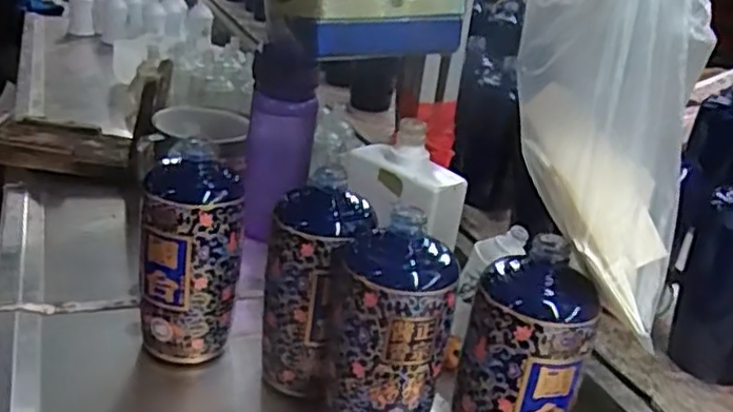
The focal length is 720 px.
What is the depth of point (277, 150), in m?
0.773
